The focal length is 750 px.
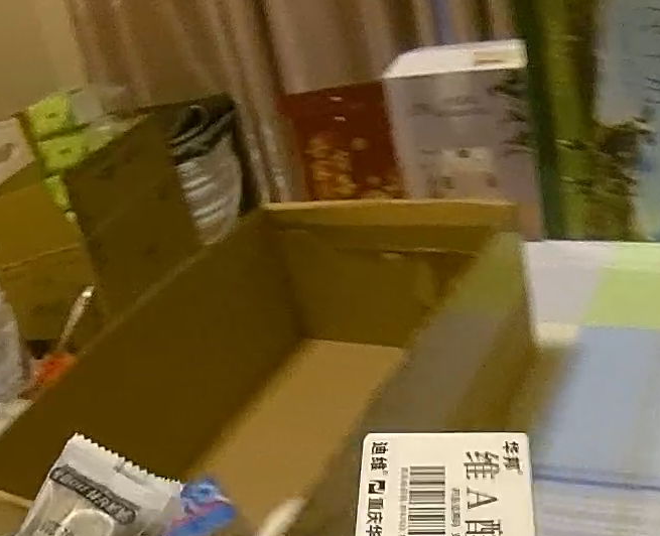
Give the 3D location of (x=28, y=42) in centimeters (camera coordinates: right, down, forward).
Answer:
(-86.2, -67.9, 198.3)

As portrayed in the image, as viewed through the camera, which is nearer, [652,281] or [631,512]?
[631,512]

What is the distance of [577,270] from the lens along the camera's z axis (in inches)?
26.05

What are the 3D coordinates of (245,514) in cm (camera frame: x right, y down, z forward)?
(-5.8, 15.9, 47.6)

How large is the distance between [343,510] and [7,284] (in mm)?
1196

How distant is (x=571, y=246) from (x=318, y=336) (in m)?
0.26

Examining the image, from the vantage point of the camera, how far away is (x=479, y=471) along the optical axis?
0.15 meters

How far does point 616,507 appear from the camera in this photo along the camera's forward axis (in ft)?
1.32

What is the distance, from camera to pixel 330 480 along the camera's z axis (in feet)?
0.97

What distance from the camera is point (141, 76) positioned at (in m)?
2.04

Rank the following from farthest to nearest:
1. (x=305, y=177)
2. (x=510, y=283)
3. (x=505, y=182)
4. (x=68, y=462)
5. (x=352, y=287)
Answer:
(x=305, y=177), (x=505, y=182), (x=352, y=287), (x=510, y=283), (x=68, y=462)

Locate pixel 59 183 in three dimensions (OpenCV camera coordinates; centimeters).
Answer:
(-46.8, -16.4, 125.7)

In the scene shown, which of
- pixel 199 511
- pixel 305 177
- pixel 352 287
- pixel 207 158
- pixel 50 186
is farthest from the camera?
pixel 207 158

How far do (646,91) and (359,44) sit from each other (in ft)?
3.94

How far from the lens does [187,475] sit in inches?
20.66

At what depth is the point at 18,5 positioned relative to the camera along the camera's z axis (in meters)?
1.94

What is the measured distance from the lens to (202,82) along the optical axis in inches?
75.88

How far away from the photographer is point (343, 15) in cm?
171.0

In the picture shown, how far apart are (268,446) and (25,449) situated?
18.7cm

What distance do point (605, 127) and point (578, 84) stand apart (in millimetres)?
47

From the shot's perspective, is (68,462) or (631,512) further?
(631,512)

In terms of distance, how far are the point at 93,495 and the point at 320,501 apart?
121mm

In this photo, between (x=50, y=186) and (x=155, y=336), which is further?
(x=50, y=186)
